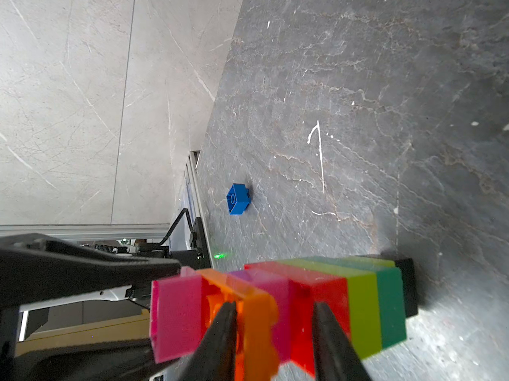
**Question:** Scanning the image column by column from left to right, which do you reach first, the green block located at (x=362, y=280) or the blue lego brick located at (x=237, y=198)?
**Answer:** The blue lego brick

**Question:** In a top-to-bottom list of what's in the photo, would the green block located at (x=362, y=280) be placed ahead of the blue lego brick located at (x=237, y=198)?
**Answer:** No

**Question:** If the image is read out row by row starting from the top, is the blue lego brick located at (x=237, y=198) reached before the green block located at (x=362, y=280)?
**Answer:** Yes

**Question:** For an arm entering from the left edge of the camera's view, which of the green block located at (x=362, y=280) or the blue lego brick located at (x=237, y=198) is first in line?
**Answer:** The blue lego brick

